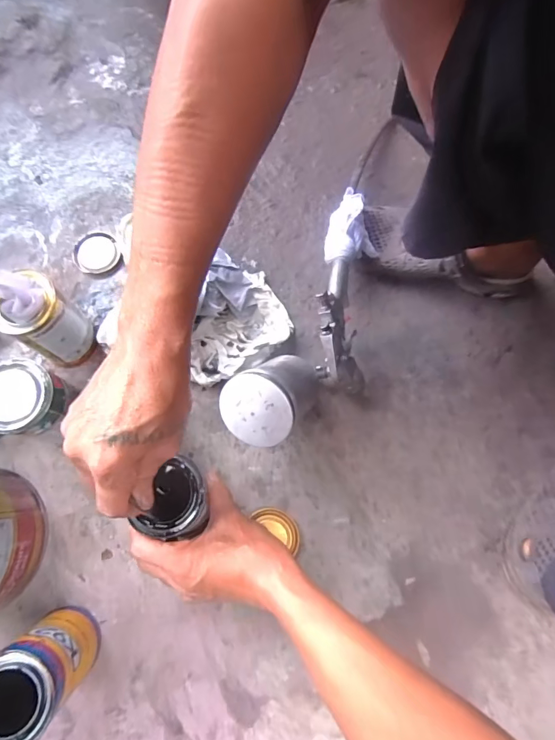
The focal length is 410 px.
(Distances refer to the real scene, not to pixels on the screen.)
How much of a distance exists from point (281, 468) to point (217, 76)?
0.395 metres

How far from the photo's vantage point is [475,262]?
0.550 meters

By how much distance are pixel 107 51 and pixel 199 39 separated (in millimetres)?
636

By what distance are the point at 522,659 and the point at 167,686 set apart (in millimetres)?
387

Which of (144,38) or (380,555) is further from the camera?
(144,38)

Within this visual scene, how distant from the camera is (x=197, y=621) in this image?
0.461 m

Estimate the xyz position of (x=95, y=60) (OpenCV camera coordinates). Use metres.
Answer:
(-0.299, -0.507, 0.669)

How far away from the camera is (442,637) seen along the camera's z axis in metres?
0.461

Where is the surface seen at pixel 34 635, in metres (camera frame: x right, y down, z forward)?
(-0.228, 0.247, 0.375)

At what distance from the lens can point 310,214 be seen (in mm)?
627

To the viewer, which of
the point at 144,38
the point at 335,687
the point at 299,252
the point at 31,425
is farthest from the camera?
the point at 144,38

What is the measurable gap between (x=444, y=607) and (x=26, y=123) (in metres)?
0.891

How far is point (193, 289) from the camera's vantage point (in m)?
0.274

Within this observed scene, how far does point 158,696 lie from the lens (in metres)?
0.441

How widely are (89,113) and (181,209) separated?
55.4cm

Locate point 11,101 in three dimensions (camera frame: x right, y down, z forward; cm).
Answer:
(-42.9, -43.3, 65.2)

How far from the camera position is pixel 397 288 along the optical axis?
0.610 m

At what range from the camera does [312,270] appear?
1.937 ft

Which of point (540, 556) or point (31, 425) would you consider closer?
point (31, 425)

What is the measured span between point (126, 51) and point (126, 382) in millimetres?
683

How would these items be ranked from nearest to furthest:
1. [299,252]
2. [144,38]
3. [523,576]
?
[523,576], [299,252], [144,38]

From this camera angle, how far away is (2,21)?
64.6cm

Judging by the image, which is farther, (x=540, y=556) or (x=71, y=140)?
(x=71, y=140)
